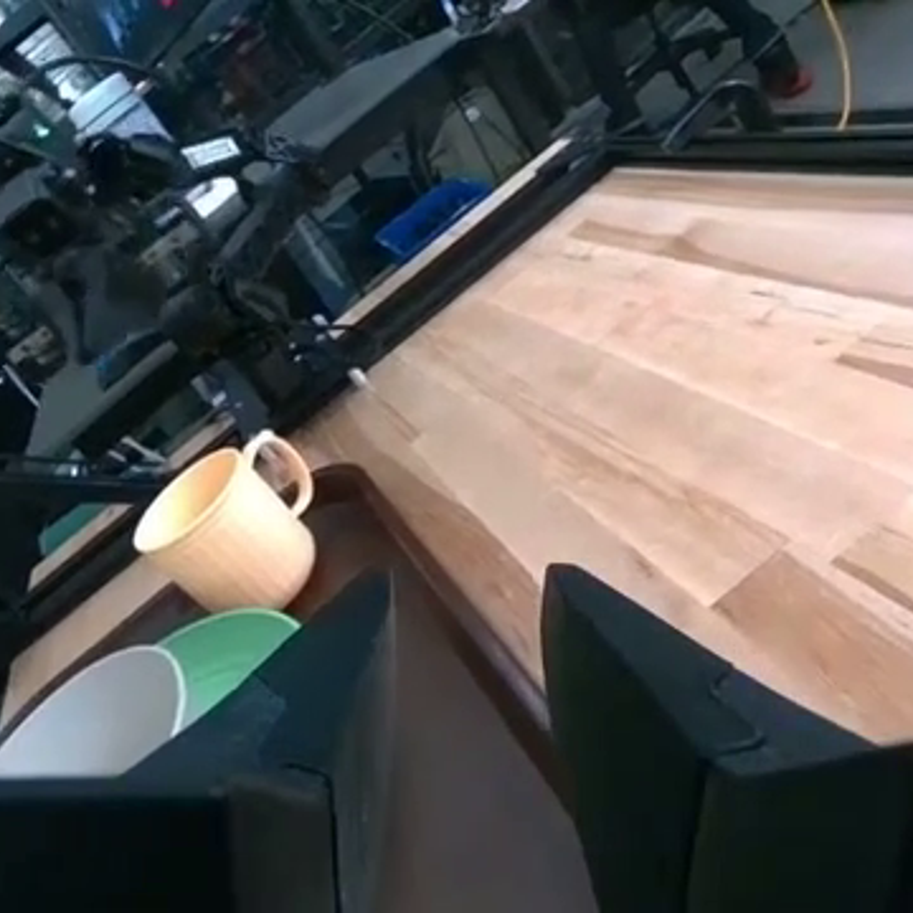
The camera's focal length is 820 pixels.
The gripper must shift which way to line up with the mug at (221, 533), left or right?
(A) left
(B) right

A

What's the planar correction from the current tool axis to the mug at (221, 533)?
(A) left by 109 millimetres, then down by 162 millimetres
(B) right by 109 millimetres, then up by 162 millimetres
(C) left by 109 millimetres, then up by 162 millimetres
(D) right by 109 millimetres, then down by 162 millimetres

A

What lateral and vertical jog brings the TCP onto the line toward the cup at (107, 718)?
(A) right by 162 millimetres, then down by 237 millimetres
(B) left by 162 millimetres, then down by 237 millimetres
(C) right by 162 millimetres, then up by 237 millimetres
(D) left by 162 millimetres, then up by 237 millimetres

B

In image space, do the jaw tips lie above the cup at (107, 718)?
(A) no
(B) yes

B

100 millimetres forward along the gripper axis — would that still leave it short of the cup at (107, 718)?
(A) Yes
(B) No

A

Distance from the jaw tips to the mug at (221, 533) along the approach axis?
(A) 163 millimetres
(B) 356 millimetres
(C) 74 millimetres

B

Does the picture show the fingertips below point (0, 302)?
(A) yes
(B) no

A

